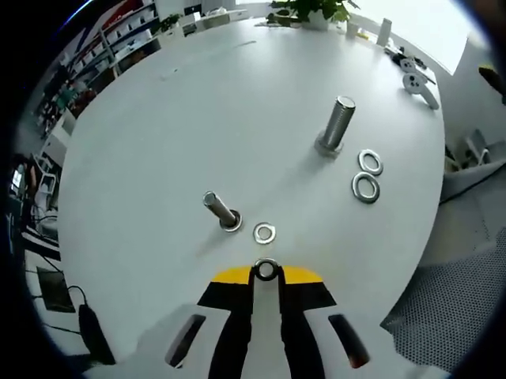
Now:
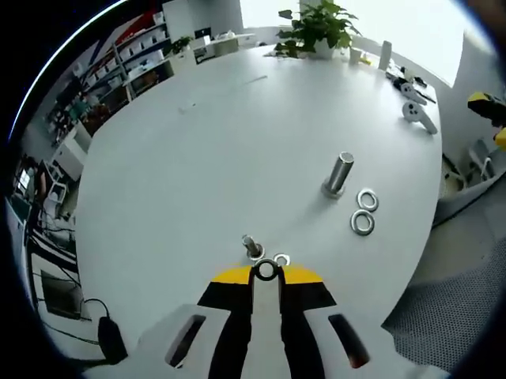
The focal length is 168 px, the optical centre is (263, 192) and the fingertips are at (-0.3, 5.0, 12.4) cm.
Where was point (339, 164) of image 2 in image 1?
[338, 111]
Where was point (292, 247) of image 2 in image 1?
[280, 215]
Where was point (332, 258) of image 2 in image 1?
[330, 229]
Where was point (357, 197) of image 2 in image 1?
[358, 157]
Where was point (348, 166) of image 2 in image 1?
[349, 112]
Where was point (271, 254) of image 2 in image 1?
[252, 224]
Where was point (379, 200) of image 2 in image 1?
[384, 165]
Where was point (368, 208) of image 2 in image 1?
[372, 172]
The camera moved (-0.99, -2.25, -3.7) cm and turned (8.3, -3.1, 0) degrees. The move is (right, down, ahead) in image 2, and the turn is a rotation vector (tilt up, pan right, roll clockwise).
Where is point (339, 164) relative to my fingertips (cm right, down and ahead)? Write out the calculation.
Match in image 1: (338, 111)
Lens distortion: too large to triangulate
Depth by eye: about 16.9 cm
Right of the camera: about 8.3 cm
Down from the camera: about -3.1 cm
Offset = (right, down, depth) - fingertips = (8.3, -3.1, 16.9) - (-0.3, 5.0, 12.4) = (8.6, -8.1, 4.5) cm
Between the fingers? no
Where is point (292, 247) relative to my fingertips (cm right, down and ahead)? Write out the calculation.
Match in image 1: (280, 215)
Lens distortion: small
Corrected for the turn = (280, 215) rotated by (-8.3, 3.1, 0) degrees = (290, 241)
Disparity in y = 241 - 247 = -6 px, too small to triangulate
Depth by eye: about 18.5 cm
Right of the camera: about 3.3 cm
Down from the camera: about 6.4 cm
Offset = (right, down, depth) - fingertips = (3.3, 6.4, 18.5) - (-0.3, 5.0, 12.4) = (3.6, 1.4, 6.1) cm
Between the fingers? no
